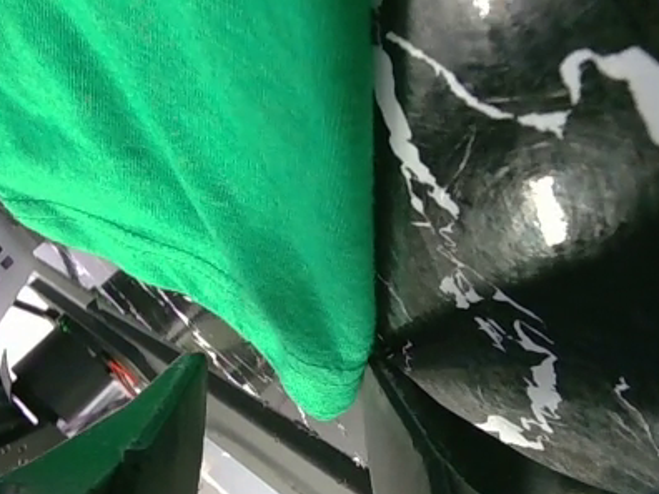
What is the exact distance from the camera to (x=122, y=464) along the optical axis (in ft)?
0.27

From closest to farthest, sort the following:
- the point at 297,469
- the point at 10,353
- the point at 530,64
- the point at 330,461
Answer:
1. the point at 530,64
2. the point at 330,461
3. the point at 297,469
4. the point at 10,353

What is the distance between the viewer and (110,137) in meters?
0.13

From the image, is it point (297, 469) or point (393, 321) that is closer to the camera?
point (393, 321)

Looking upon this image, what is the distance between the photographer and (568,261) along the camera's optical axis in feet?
0.28

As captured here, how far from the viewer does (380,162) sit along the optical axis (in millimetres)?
97

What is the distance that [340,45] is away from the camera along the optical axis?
7.6 centimetres

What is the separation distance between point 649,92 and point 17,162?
0.14 meters

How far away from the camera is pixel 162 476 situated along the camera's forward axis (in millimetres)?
95

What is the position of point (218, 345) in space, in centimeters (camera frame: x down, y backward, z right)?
(3.9, -25.3, -4.4)

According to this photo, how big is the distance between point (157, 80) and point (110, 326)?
371mm

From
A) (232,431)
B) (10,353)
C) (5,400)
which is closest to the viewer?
(232,431)

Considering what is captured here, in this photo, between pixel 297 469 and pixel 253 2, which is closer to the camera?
pixel 253 2

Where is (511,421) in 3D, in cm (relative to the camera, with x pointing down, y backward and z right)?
(3.4, -12.8, 3.6)

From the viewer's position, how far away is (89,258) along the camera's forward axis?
313 mm

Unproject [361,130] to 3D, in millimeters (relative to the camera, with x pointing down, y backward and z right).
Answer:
(-15, -88, 4)

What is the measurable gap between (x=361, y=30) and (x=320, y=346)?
7.7cm

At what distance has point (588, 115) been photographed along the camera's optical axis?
0.07 m

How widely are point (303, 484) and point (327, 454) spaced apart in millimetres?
78

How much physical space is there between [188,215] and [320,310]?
0.04 metres

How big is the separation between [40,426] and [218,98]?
1.411 feet

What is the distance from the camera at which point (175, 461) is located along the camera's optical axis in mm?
106
